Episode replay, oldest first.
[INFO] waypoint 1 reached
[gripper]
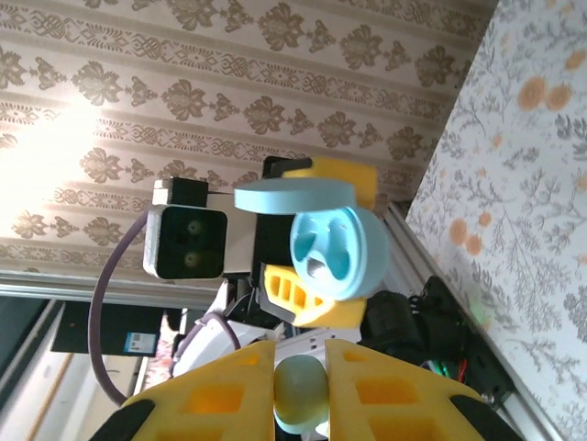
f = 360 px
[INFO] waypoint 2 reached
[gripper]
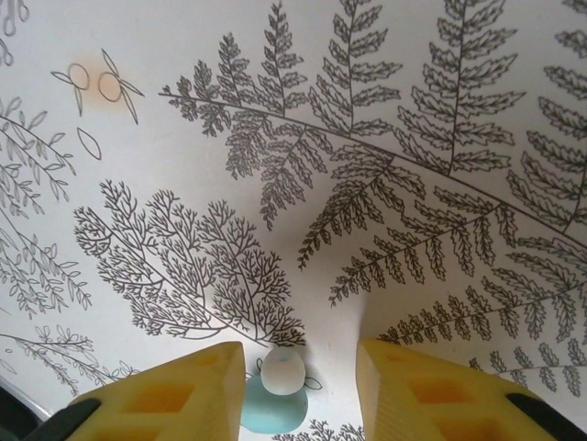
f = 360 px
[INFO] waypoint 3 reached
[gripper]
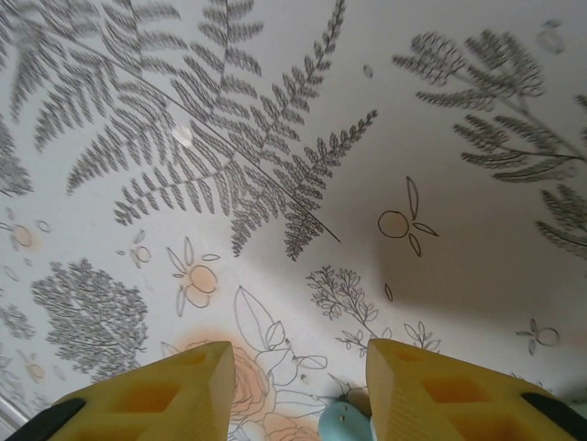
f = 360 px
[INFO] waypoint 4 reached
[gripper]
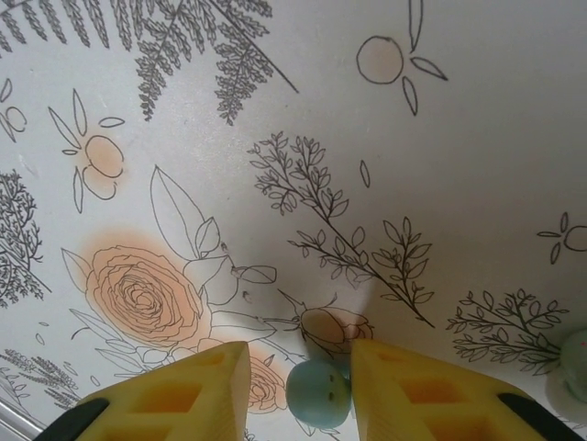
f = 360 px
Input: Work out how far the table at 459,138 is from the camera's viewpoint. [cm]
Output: 6.7 cm
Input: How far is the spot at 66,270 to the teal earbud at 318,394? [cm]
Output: 8.3 cm
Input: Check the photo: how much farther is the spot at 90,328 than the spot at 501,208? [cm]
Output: 4.8 cm
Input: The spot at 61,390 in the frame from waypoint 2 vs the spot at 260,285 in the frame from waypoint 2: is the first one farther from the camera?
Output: Yes
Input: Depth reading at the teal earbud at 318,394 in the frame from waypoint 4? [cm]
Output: 9.1 cm
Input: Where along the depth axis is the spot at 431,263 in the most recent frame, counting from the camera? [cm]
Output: 8.0 cm
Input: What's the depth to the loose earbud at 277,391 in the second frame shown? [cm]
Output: 9.5 cm
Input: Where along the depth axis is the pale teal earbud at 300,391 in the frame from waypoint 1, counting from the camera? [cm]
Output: 8.3 cm
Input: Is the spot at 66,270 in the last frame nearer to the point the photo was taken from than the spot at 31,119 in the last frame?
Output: No
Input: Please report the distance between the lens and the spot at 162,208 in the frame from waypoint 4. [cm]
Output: 8.9 cm
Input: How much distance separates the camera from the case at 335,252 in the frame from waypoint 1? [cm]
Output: 15.0 cm
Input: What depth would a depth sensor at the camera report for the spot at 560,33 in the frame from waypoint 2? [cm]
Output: 5.8 cm
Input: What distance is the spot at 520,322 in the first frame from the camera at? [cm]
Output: 40.7 cm
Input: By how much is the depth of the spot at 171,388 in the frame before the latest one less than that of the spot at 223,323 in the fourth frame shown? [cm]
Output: 3.3 cm
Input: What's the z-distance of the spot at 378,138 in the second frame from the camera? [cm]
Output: 7.3 cm
